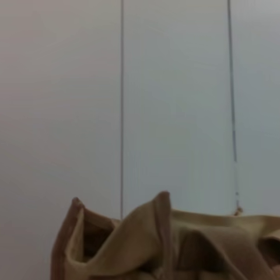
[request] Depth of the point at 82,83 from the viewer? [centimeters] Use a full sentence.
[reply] Measured from the camera, the point at 82,83 is 50.2 cm away.
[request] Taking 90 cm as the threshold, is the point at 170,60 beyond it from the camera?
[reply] No
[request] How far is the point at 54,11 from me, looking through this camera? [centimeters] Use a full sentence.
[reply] From where the picture was taken, the point at 54,11 is about 48.1 cm away.
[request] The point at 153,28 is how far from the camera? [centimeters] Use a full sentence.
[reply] In this image, the depth of the point at 153,28 is roughly 60.4 cm.
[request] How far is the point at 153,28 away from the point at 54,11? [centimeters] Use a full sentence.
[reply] The point at 54,11 lies at a distance from the point at 153,28 of about 18.5 cm.
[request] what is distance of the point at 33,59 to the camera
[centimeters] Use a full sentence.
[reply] The estimated depth of the point at 33,59 from the camera is 46.6 cm.
